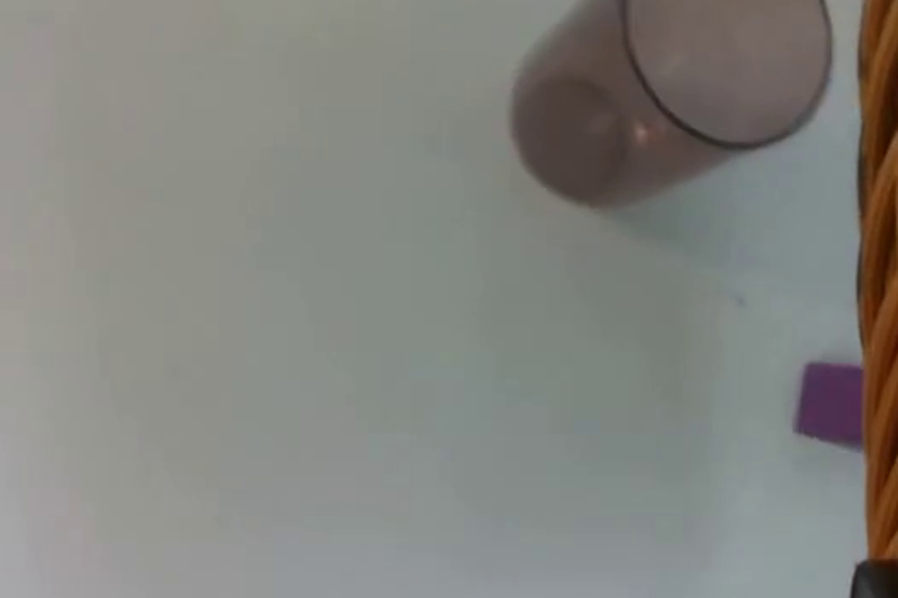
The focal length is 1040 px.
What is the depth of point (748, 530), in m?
0.399
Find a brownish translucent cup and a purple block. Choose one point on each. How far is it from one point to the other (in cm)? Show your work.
Brownish translucent cup: at (726, 58), depth ≈ 33.1 cm
Purple block: at (832, 393), depth ≈ 41.5 cm
Difference across the image ≈ 12.3 cm
Depth difference = 41.5 - 33.1 = 8.4 cm
Distance = sqrt(difference across the image^2 + depth difference^2) = sqrt(12.3^2 + 8.4^2) = 14.9 cm
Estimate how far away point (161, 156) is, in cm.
32.7
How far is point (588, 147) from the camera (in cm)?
33.8
